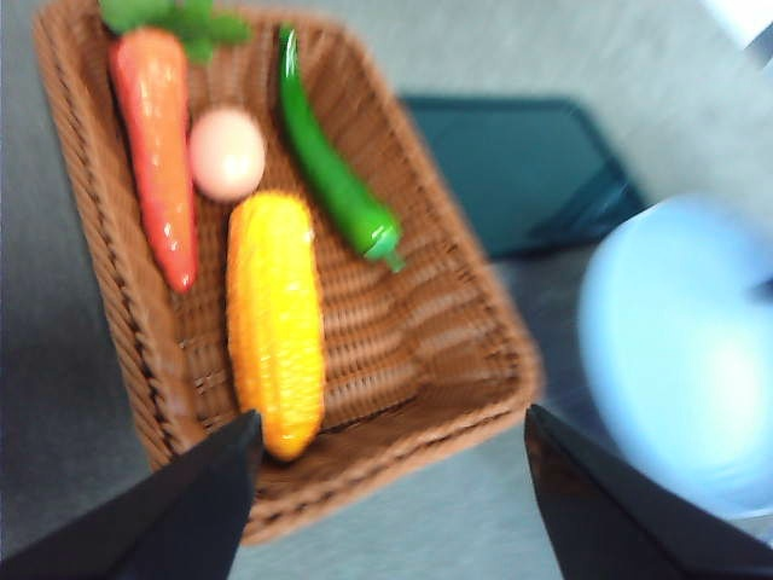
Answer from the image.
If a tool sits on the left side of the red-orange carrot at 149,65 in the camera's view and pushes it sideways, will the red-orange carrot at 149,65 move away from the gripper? No
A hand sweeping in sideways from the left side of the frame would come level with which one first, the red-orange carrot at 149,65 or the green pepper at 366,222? The red-orange carrot
